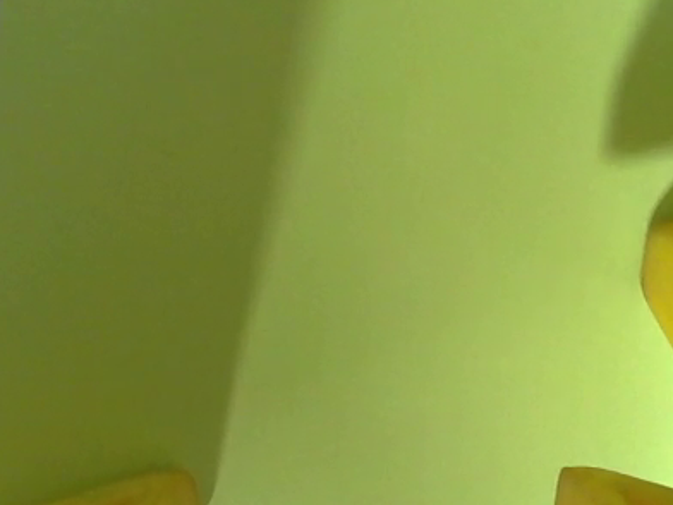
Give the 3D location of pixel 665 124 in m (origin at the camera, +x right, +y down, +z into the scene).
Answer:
(0.052, -0.020, 0.104)

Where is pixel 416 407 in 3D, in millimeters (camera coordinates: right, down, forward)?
(12, 24, 103)

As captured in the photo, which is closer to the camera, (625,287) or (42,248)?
(42,248)

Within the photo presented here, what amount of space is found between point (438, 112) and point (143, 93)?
1.48 inches

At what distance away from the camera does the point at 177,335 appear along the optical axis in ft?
0.279

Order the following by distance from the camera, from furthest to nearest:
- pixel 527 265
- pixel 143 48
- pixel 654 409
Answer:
pixel 654 409 → pixel 527 265 → pixel 143 48

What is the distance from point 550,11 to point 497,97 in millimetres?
14

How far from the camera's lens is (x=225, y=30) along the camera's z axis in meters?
0.077

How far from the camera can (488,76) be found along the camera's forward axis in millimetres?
90

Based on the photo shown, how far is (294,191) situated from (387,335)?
0.026 meters

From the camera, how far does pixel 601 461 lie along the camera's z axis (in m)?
0.122

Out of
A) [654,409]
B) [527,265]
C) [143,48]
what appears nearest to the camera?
[143,48]

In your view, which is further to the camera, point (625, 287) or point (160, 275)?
point (625, 287)

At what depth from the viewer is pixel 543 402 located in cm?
11.2

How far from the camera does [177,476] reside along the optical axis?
0.291 ft

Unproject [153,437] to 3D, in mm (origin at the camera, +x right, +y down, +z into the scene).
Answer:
(-23, 24, 88)

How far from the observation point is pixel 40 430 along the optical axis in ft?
0.265

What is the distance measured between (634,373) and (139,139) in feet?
0.305

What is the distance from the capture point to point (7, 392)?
0.078 metres

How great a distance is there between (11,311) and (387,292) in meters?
0.047

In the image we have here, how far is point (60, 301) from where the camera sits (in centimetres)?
7.8

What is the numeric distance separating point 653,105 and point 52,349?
91 millimetres

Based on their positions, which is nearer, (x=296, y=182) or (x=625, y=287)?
(x=296, y=182)
